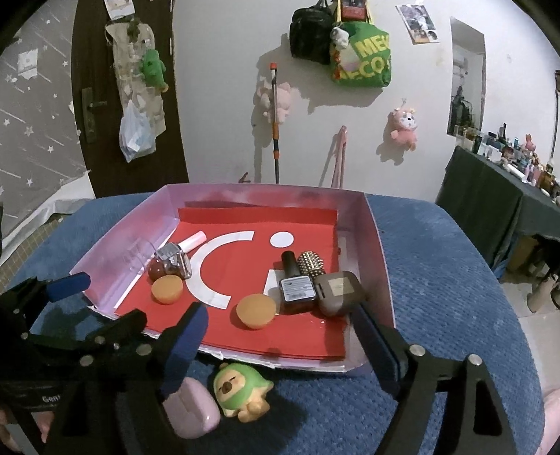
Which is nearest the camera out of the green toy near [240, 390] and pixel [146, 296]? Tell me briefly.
The green toy near [240, 390], it seems.

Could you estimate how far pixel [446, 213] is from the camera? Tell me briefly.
That's 0.385 m.

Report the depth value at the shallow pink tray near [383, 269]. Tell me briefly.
0.169 m from the camera.

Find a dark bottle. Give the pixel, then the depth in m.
[295, 286], 0.215 m

